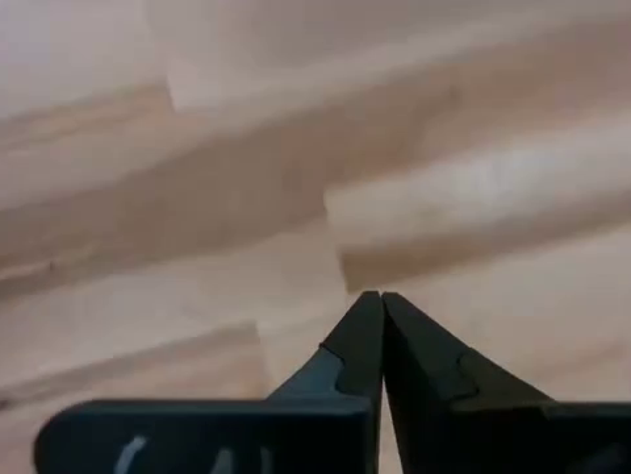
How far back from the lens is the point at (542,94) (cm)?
16.6 cm
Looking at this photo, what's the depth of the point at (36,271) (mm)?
175 mm
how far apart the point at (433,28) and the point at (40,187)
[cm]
16.5 cm
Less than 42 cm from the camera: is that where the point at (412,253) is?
Yes
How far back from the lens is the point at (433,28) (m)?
0.163 m
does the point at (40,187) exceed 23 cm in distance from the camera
No
